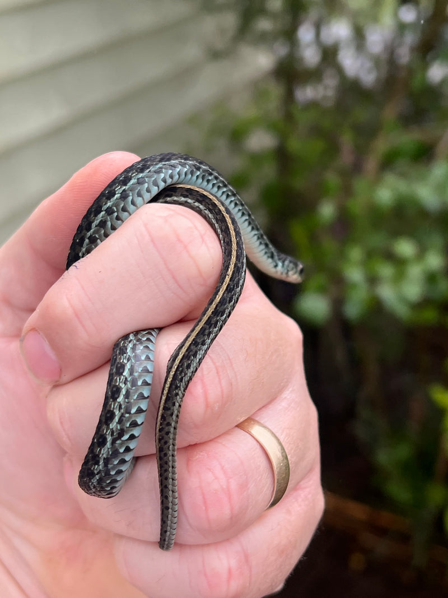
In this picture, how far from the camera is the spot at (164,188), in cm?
It's about 19.1 cm away.
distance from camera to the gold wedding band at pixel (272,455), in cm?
Roughly 19.1 cm.
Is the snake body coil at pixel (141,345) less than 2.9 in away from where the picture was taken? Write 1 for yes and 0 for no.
0
